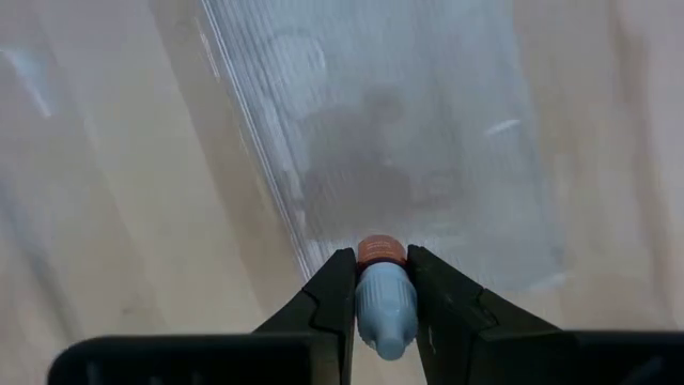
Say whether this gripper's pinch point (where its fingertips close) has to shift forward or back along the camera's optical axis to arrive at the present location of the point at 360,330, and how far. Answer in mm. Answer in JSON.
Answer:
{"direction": "back", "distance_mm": 28}

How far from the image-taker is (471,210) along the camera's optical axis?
15.4 cm

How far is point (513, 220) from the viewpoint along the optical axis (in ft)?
0.510

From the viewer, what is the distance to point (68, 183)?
0.151 m

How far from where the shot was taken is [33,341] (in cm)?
16.3

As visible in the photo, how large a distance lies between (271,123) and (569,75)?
0.418 feet

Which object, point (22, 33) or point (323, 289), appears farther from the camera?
point (22, 33)

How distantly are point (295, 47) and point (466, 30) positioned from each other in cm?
7.1

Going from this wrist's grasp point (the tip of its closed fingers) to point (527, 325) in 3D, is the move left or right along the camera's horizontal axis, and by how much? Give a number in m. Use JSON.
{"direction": "right", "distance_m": 0.022}

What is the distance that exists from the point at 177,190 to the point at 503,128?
14.5cm

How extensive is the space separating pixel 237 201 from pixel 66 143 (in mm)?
77

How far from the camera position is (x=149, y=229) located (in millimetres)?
155

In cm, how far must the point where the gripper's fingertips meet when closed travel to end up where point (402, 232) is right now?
4.9

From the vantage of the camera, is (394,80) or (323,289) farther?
(394,80)

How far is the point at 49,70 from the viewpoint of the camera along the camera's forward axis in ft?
0.468

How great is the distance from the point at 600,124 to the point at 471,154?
5.7 cm

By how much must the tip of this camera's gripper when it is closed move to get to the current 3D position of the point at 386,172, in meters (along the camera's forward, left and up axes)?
(0.042, -0.008, 0.029)

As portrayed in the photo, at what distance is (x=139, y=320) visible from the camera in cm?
16.2

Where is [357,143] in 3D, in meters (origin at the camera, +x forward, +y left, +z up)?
(0.149, -0.005, 0.023)

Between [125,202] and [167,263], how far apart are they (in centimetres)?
3.3

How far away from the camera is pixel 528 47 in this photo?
0.143 meters

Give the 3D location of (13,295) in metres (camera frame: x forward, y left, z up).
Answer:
(0.159, 0.154, -0.046)

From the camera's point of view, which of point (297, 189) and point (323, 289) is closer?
point (323, 289)

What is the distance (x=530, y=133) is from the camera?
0.149 metres

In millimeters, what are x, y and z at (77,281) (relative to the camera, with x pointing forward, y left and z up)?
(159, 124, -40)
